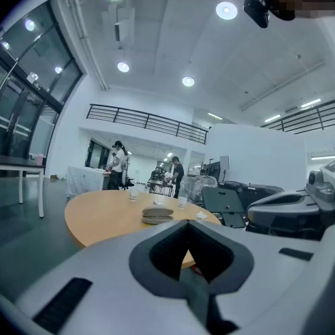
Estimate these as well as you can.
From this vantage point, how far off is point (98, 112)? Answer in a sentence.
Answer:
Looking through the camera, point (98, 112) is about 4.07 m away.
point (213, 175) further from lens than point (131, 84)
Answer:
nope
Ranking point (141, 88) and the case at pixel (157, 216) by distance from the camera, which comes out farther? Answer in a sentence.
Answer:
Ranking point (141, 88) and the case at pixel (157, 216) by depth, the farther comes out as point (141, 88).
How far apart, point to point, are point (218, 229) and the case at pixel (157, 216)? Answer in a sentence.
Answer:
Measured in 3D, the distance from point (218, 229) to the case at pixel (157, 216) is 0.48 m.
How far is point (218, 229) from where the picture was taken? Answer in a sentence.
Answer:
The z-distance from the camera to point (218, 229) is 0.08 m.
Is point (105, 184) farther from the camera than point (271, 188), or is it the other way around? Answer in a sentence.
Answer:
For point (105, 184) versus point (271, 188), the deeper object is point (105, 184).
